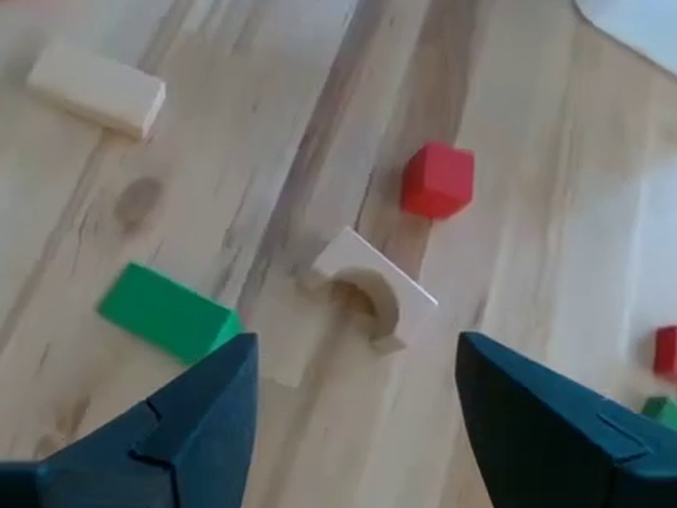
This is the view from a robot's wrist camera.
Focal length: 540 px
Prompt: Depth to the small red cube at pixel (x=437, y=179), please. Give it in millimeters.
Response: 289 millimeters

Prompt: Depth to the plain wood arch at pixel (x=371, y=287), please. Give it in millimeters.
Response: 276 millimeters

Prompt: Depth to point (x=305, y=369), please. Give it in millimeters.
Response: 270 millimeters

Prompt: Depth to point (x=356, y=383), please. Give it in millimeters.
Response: 276 millimeters

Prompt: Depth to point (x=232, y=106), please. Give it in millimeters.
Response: 299 millimeters

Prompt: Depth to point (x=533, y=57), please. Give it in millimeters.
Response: 378 millimeters

